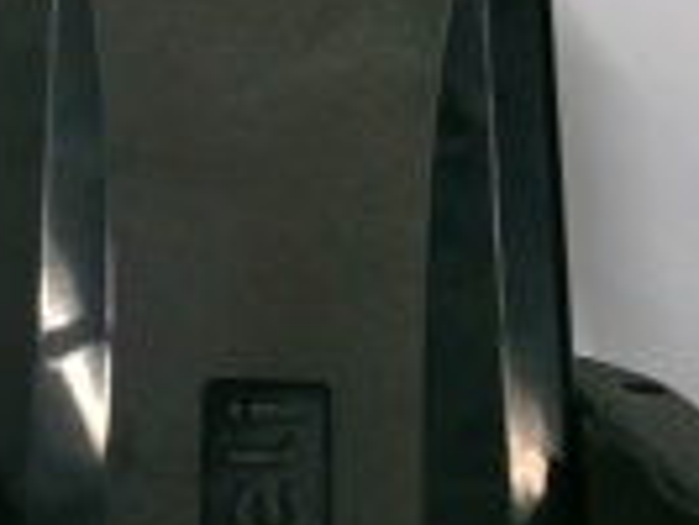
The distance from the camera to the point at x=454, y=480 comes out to 80 mm.
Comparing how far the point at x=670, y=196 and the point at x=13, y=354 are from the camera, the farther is the point at x=670, y=196.
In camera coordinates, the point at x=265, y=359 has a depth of 80 mm.
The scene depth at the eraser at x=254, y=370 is 79 mm.
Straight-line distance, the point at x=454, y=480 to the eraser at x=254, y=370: 15 mm.
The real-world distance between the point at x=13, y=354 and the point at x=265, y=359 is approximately 18 mm.
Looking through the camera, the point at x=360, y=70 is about 88 mm away.
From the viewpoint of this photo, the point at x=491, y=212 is 86 mm away.
